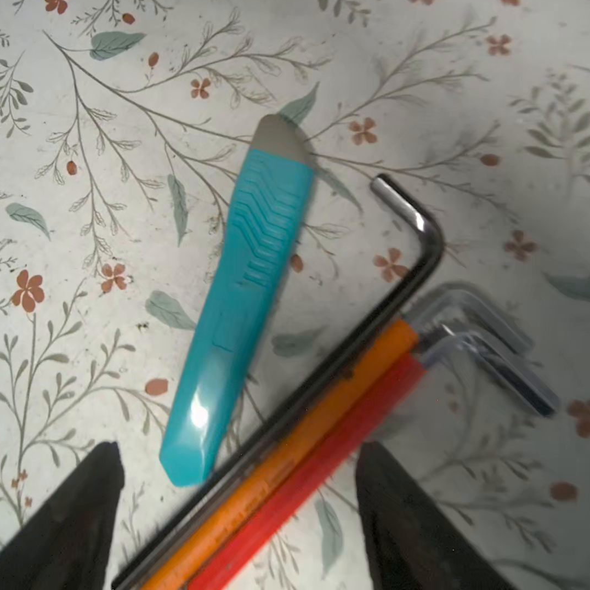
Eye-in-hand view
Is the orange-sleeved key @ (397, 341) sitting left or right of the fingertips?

right

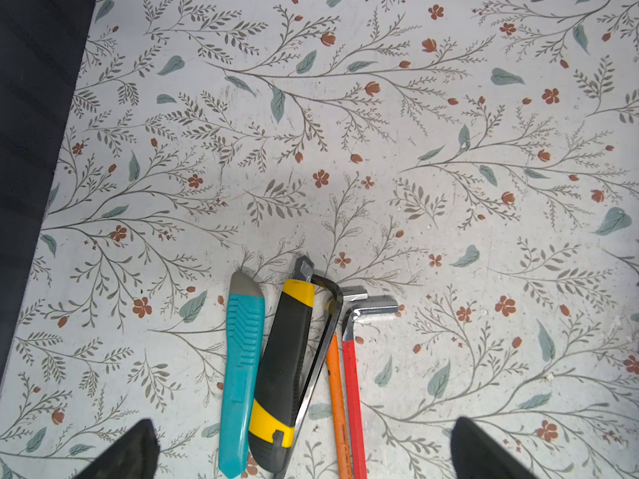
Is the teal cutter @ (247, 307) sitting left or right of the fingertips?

left

